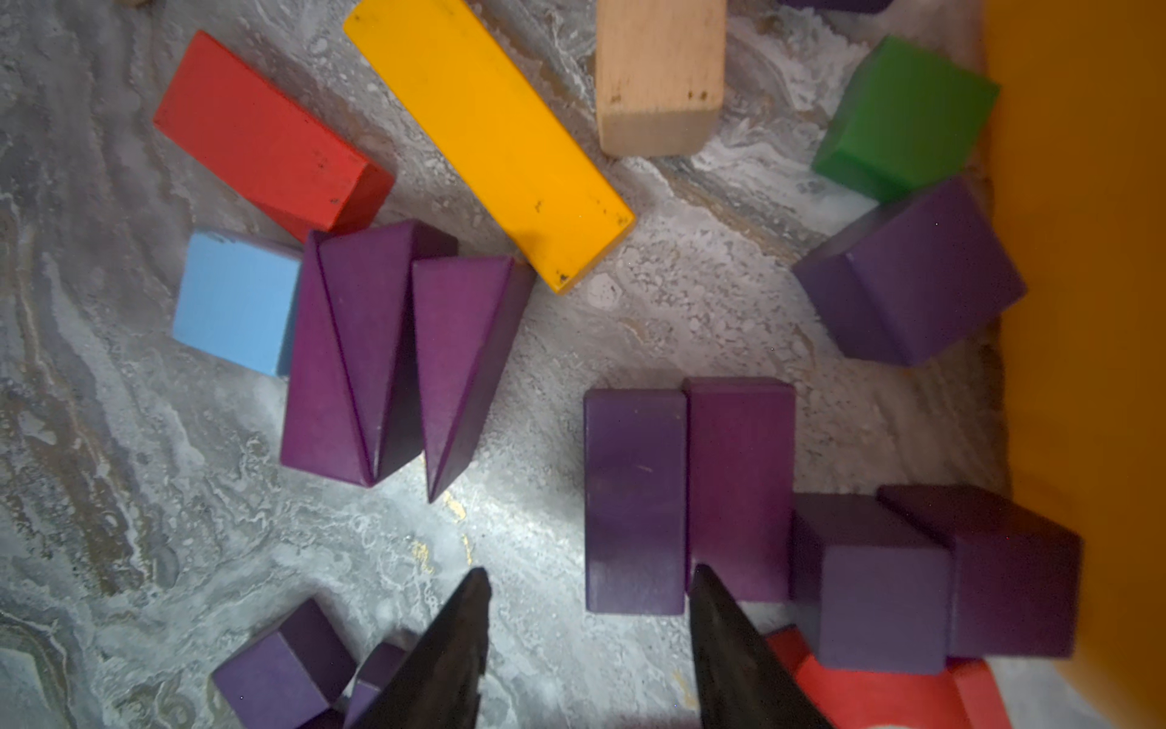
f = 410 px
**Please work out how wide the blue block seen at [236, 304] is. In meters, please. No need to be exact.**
0.03 m.

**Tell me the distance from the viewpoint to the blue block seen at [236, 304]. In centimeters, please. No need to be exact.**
11 cm.

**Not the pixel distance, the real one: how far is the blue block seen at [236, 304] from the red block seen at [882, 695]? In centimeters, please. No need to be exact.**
20 cm.

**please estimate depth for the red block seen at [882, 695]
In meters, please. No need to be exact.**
0.11 m.

